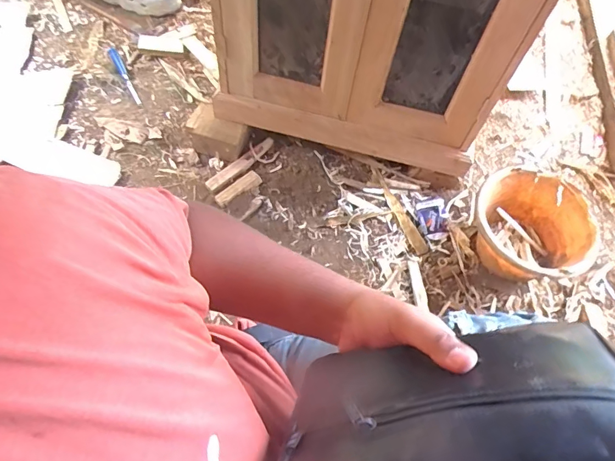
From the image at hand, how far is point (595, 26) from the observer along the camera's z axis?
1.372 metres

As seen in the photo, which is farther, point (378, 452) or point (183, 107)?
point (183, 107)

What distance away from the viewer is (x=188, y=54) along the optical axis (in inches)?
48.75

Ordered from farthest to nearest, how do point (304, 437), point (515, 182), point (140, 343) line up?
1. point (515, 182)
2. point (304, 437)
3. point (140, 343)

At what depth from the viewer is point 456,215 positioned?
1057mm

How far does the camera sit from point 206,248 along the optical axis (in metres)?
0.425

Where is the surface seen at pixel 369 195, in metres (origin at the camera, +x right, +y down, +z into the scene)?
(0.154, -0.087, 1.071)

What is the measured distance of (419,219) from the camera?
1.029m

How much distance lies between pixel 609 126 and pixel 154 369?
1345 mm

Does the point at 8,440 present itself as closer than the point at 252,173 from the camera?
Yes

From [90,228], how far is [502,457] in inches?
10.32

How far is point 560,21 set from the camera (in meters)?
1.388

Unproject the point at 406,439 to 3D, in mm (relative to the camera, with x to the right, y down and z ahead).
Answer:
(60, 128, 265)

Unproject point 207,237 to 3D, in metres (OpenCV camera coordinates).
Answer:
(-0.099, 0.007, 0.430)

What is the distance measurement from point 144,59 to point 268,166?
52.7 cm

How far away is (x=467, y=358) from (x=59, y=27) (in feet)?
4.927

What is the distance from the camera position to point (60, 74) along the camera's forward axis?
3.937ft

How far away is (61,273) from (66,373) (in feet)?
0.160

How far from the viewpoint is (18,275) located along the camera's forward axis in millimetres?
203

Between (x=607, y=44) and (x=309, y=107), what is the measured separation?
101.9 cm

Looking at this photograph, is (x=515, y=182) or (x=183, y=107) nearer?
(x=515, y=182)

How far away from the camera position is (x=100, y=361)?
223mm

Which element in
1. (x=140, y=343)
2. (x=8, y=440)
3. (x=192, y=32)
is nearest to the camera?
(x=8, y=440)
